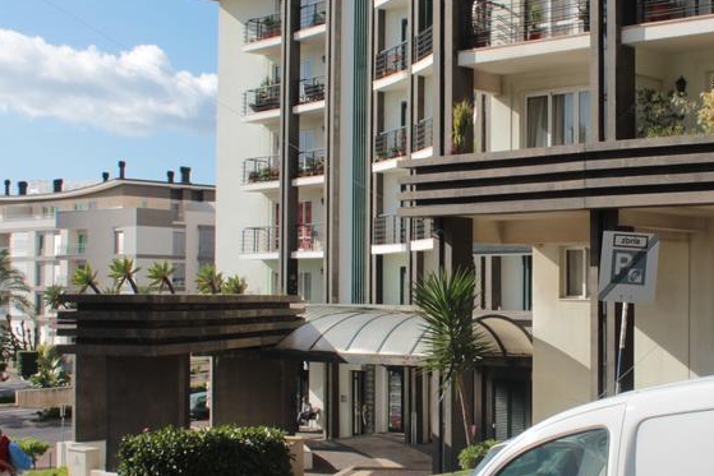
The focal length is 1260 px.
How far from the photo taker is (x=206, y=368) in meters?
73.7

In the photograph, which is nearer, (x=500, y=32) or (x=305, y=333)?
(x=500, y=32)

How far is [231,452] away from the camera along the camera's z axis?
1502cm

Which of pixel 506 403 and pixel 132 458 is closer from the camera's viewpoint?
pixel 132 458

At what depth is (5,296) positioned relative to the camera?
243 ft

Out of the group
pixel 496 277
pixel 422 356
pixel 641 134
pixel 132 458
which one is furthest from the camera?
pixel 496 277

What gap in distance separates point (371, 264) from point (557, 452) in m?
32.8

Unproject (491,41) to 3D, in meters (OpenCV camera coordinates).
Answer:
(2.47, -3.62, 23.06)

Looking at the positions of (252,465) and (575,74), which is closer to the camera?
(252,465)

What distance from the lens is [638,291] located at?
39.4ft

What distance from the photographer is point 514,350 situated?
26287 mm

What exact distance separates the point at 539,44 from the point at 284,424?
1540cm

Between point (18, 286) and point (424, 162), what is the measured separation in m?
59.4

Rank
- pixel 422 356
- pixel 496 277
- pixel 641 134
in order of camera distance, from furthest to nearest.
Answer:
pixel 496 277
pixel 422 356
pixel 641 134

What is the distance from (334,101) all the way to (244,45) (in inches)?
279

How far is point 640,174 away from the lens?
62.8 feet

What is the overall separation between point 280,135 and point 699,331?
2633cm

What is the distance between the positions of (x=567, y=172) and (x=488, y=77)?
4.36 metres

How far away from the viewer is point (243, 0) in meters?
48.8

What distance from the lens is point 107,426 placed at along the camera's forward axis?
26.5 metres

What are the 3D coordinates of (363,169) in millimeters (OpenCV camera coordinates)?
(237, -2212, 40650)

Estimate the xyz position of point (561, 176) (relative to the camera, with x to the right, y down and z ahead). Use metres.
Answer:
(3.30, -0.99, 20.12)

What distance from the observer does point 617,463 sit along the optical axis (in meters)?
7.00
